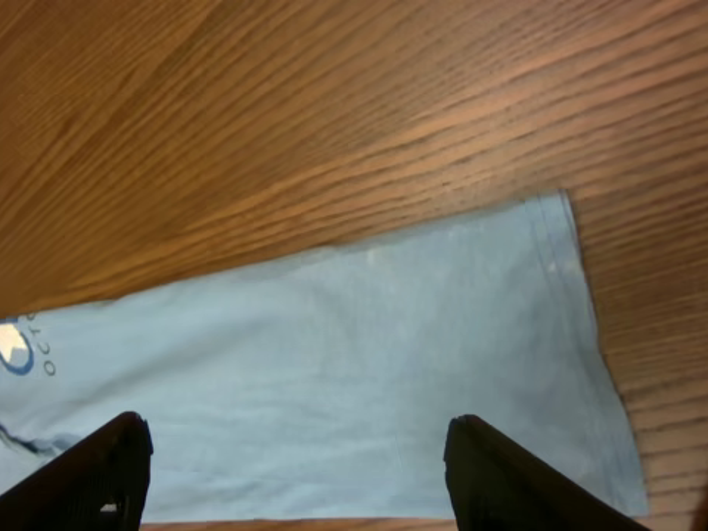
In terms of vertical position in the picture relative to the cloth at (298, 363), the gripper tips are further down.
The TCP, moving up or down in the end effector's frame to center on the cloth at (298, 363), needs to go 11.5 centimeters down.
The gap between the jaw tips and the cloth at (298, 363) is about 21.5 centimeters.
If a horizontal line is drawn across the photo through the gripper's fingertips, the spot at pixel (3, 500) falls below it.
